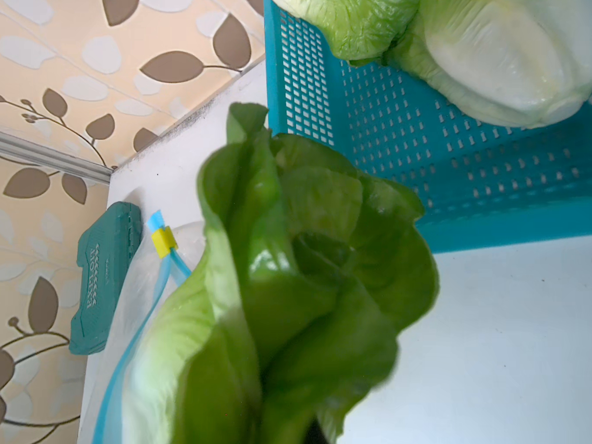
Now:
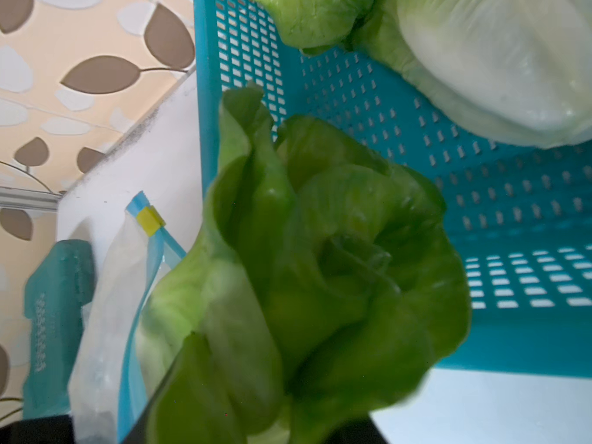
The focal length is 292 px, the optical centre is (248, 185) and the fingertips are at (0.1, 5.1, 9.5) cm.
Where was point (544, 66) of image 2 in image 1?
[525, 68]
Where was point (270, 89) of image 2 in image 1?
[318, 93]
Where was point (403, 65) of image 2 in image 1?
[428, 73]
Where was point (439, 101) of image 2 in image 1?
[454, 98]
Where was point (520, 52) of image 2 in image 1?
[509, 59]
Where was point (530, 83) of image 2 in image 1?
[516, 79]
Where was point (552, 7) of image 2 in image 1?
[528, 30]
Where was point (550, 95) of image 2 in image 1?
[529, 86]
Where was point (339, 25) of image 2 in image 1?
[379, 44]
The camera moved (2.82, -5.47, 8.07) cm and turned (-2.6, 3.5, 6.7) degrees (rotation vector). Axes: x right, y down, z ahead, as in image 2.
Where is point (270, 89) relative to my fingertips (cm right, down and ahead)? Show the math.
Same point in image 1: (318, 93)
Lens distortion: small, but non-square pixels can throw off triangulation
Depth by eye ≈ 30.2 cm
Right of the camera ≈ 2.2 cm
Down from the camera ≈ -9.2 cm
Offset = (right, down, depth) - fingertips = (2.2, -9.2, 30.2) - (0.1, 5.1, 9.5) = (2.1, -14.3, 20.7) cm
If I closed now, would that point be between the fingertips? no
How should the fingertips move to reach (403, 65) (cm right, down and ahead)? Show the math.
Same point in image 1: (428, 73)
Lens distortion: small, but non-square pixels can throw off triangulation
Depth by eye ≈ 22.1 cm
Right of the camera ≈ 11.7 cm
Down from the camera ≈ -8.4 cm
Offset = (right, down, depth) - fingertips = (11.7, -8.4, 22.1) - (0.1, 5.1, 9.5) = (11.6, -13.5, 12.6) cm
If I closed now, would that point be between the fingertips? no
